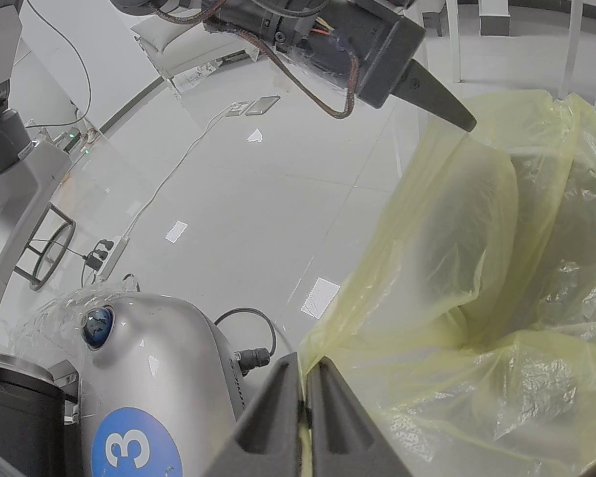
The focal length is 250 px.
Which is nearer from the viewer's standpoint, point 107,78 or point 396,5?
point 396,5

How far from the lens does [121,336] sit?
202 mm

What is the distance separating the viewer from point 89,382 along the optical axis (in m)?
0.183

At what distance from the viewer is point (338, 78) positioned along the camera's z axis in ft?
0.484

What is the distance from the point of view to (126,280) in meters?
0.677

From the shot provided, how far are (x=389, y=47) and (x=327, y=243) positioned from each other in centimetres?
40.3

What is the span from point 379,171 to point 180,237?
0.565m

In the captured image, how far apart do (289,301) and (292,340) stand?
0.071 metres

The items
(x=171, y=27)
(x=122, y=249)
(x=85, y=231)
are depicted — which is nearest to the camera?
(x=122, y=249)

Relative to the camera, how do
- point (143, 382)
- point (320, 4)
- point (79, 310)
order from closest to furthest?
1. point (320, 4)
2. point (143, 382)
3. point (79, 310)

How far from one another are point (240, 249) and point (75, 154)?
13.498 feet

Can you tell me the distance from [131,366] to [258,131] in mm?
846

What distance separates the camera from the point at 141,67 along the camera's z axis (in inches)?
107.12

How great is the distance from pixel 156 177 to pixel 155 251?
473mm

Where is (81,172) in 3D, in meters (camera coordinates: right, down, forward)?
(-2.126, -0.617, 1.964)

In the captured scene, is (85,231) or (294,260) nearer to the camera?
(294,260)

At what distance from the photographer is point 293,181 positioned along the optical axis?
63.6 cm

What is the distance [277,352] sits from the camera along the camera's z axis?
0.411 m

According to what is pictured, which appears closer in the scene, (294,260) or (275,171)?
(294,260)

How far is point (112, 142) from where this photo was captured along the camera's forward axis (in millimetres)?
2025

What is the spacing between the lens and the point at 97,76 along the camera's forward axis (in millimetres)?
2412

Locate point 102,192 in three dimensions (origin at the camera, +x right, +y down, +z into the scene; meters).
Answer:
(-1.165, -0.262, 1.264)

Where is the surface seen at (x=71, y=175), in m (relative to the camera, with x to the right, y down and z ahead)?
(-2.605, -0.689, 2.238)
